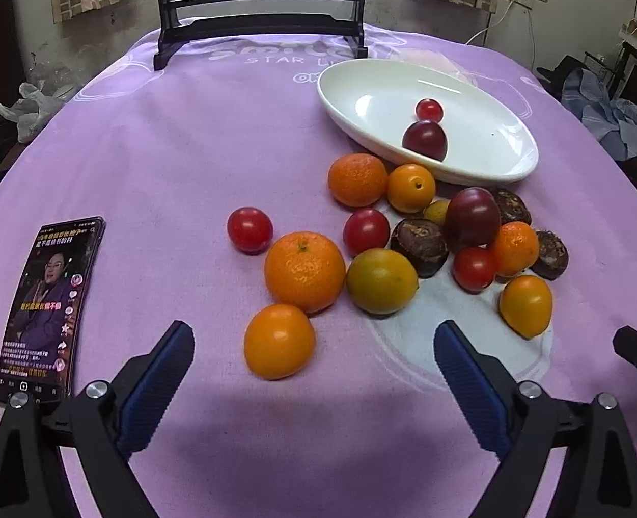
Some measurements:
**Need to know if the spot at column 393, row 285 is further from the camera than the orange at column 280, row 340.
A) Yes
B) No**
A

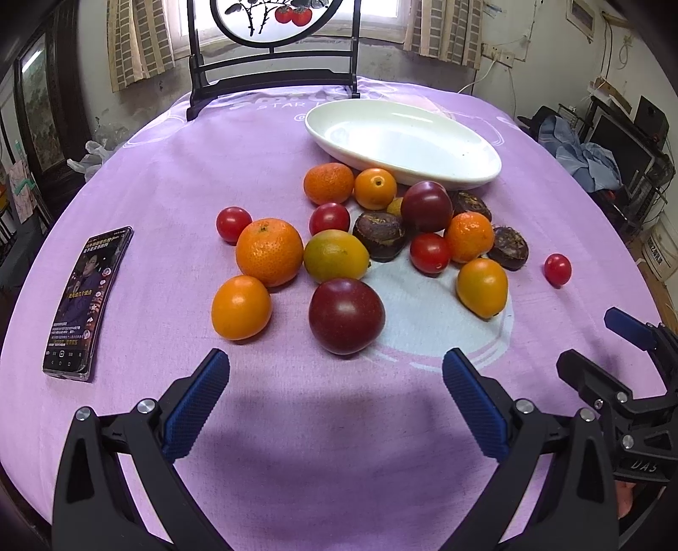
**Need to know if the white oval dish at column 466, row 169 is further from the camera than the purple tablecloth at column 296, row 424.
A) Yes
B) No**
A

